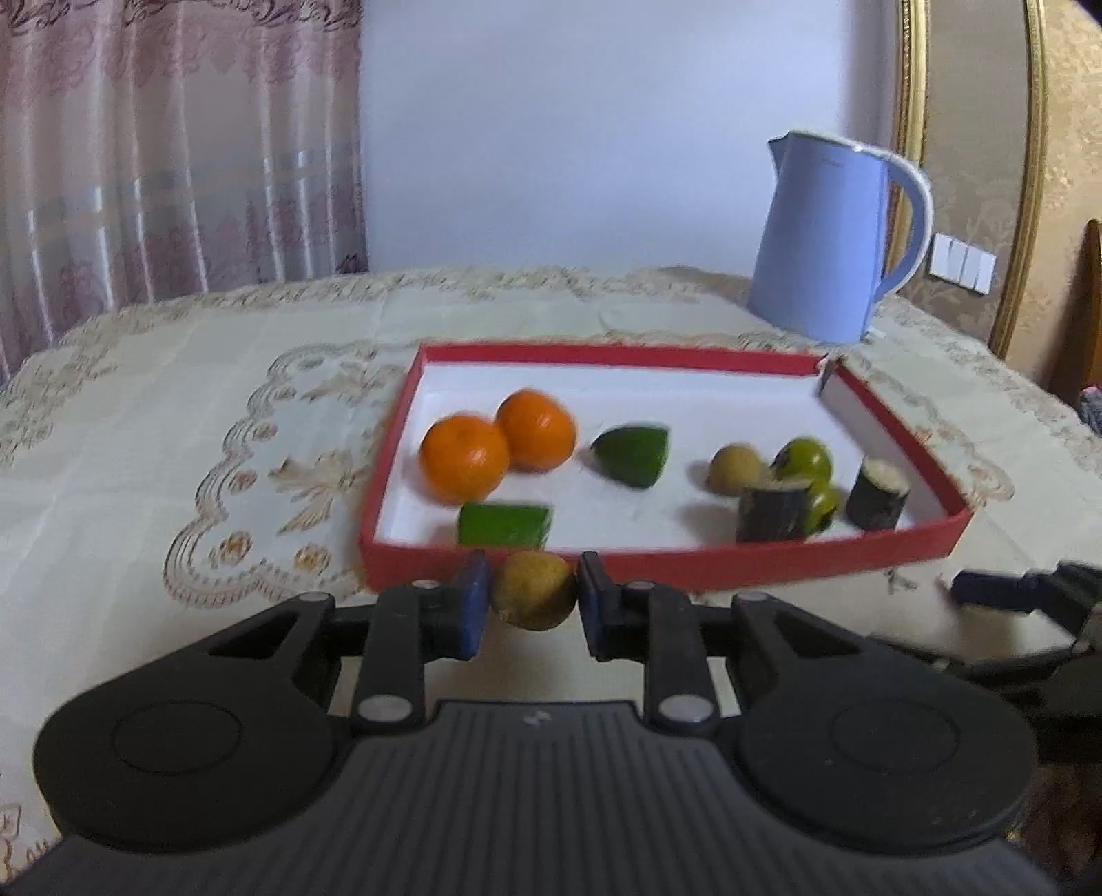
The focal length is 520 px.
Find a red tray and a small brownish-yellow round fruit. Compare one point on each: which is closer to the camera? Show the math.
Red tray: pixel (654, 562), depth ≈ 19.2 cm
Small brownish-yellow round fruit: pixel (535, 590), depth ≈ 13.6 cm
Compare the depths: 13.6 < 19.2
Closer to the camera: small brownish-yellow round fruit
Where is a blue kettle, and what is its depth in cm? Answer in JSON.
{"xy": [826, 238], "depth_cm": 45.9}
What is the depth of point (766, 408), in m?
0.352
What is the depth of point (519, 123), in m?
1.016
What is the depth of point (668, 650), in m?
0.074
